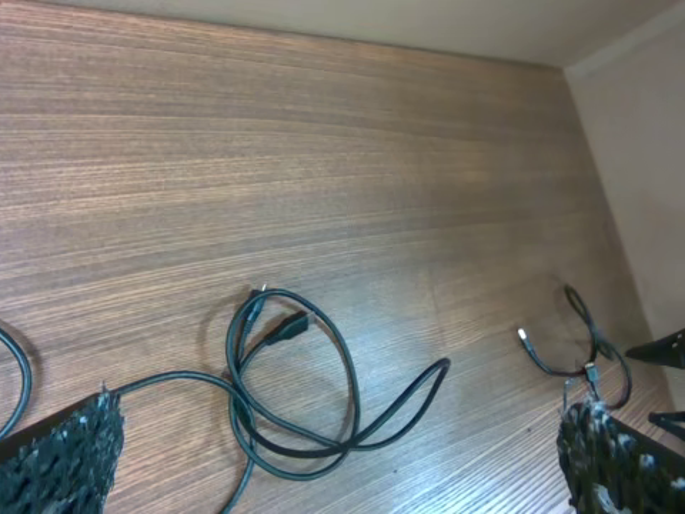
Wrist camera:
- camera-nearest of the spot at pixel [83, 419] and the spot at pixel [251, 441]: the spot at pixel [83, 419]
- the spot at pixel [223, 163] z distance from camera: 43.1 cm
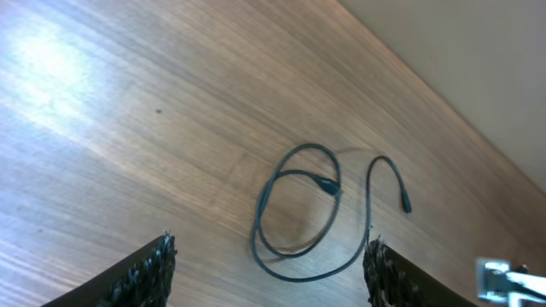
- the spot at pixel [440, 110] z distance from camera: 52.5 cm
